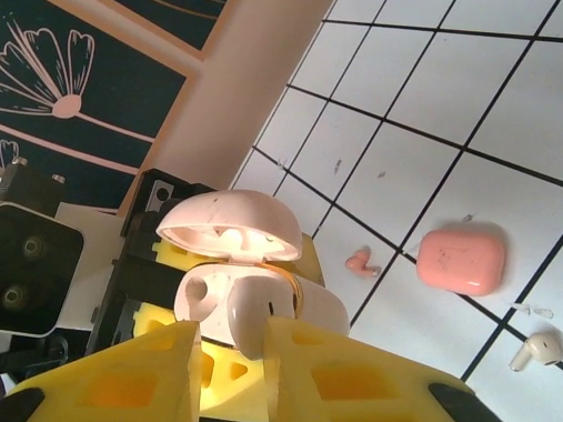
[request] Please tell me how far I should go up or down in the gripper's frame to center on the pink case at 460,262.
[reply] Down by 121 mm
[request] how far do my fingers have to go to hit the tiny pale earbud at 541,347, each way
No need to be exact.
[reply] Right by 191 mm / down by 136 mm / forward by 123 mm
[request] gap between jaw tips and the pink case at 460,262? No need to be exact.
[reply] 278 mm
